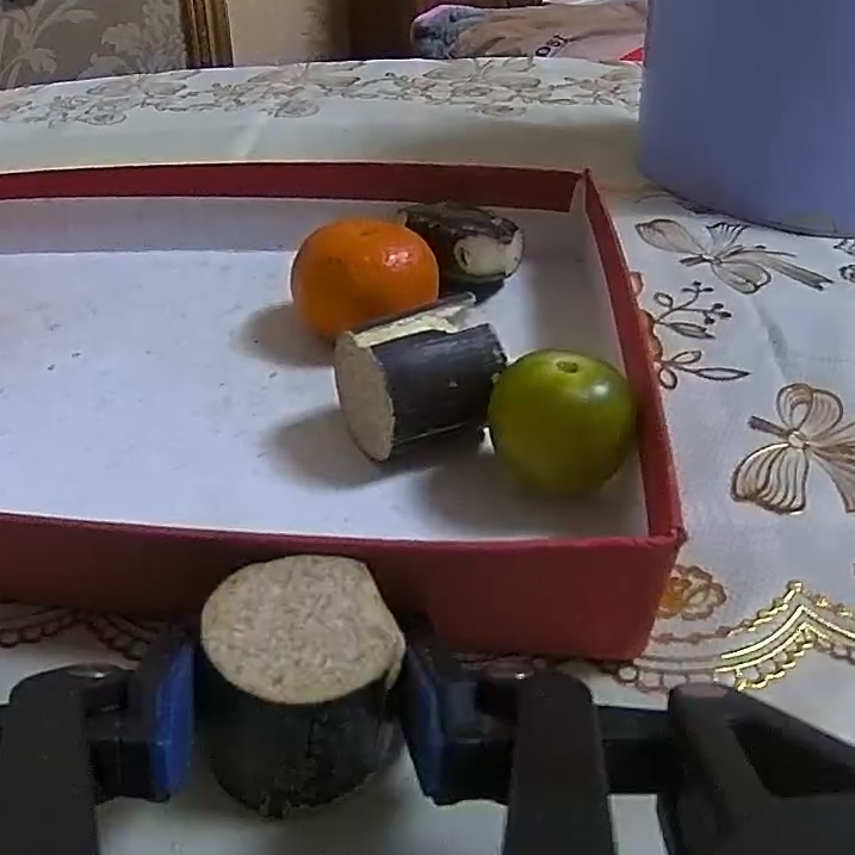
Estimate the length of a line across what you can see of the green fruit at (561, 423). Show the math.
Physical span ≈ 3.3 cm
Edge pixels: (561, 349), (561, 499)
Span in pixels = 499 - 349 = 150 px
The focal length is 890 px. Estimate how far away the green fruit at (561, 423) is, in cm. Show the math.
Depth = focal length * physical span / span in pixels = 890 * 3.3 / 150 = 19.6 cm
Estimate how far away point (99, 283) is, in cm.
32.0
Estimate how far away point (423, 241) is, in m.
0.26
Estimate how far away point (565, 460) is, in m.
0.19
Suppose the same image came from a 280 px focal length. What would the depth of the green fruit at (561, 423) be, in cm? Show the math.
Depth = focal length * physical span / span in pixels = 280 * 3.3 / 150 = 6.2 cm
